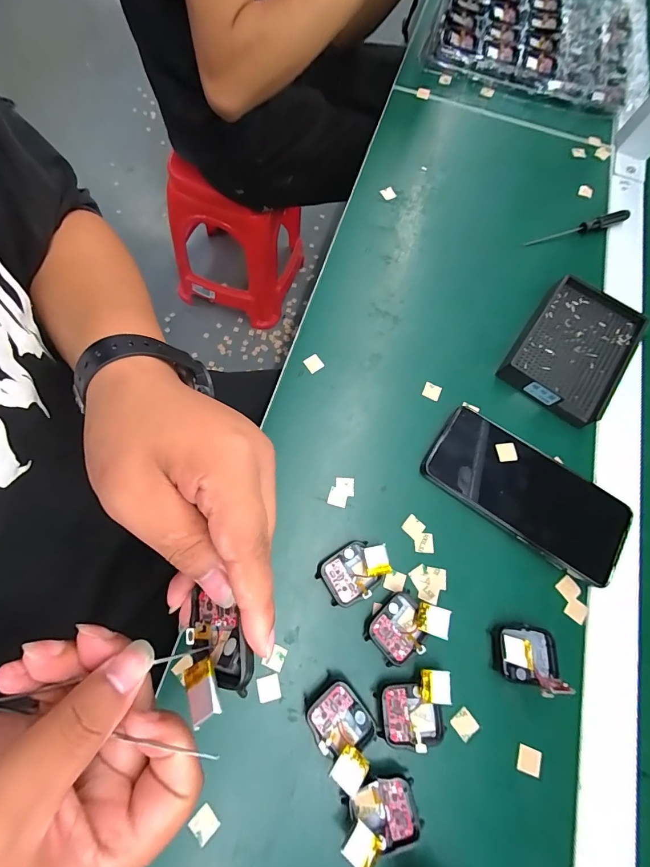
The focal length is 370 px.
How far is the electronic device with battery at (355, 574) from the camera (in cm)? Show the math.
Opposite edges: (326, 588), (387, 552)
Real size across the view ≈ 5.5 cm
Size in pixels = sqrt((387 - 326)^2 + (588 - 552)^2) = 71 px
Distance from the camera = focal length * real size / size in pixels = 370 * 5.5 / 71 = 28.7 cm
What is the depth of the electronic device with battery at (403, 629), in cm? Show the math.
Opposite edges: (387, 661), (449, 610)
Real size across the view ≈ 6.0 cm
Size in pixels = sqrt((449 - 387)^2 + (661 - 610)^2) = 80 px
Distance from the camera = focal length * real size / size in pixels = 370 * 6.0 / 80 = 27.8 cm
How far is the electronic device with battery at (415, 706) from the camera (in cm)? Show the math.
Opposite edges: (422, 669), (422, 753)
Real size across the view ≈ 6.0 cm
Size in pixels = 753 - 669 = 84 px
Distance from the camera = focal length * real size / size in pixels = 370 * 6.0 / 84 = 26.4 cm
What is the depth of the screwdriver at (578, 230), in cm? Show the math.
Opposite edges: (527, 247), (630, 212)
Real size across the view ≈ 12.4 cm
Size in pixels = sqrt((630 - 527)^2 + (247 - 212)^2) = 109 px
Distance from the camera = focal length * real size / size in pixels = 370 * 12.4 / 109 = 42.1 cm
